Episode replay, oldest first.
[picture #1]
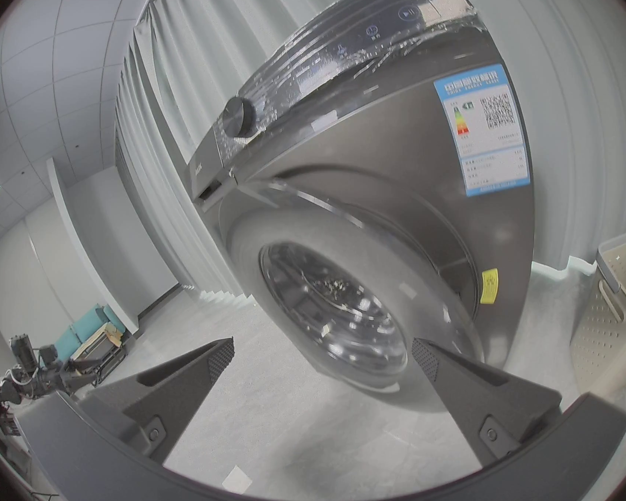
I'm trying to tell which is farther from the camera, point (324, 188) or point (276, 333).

point (276, 333)

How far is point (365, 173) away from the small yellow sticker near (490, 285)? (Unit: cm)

20.7

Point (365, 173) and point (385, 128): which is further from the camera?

point (365, 173)

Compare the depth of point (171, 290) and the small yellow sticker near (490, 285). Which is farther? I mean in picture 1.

point (171, 290)

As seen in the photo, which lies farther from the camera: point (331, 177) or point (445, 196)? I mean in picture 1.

point (331, 177)

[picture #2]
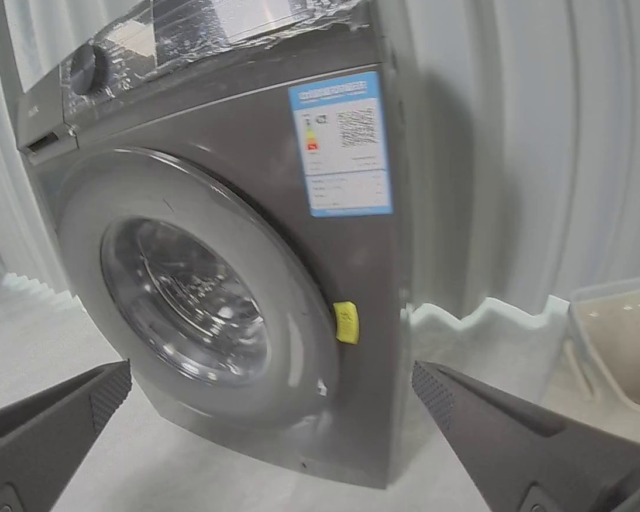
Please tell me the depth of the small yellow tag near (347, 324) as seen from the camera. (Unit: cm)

32.4

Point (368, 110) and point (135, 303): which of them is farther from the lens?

point (135, 303)

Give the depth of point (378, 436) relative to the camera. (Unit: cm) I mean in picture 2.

42.8

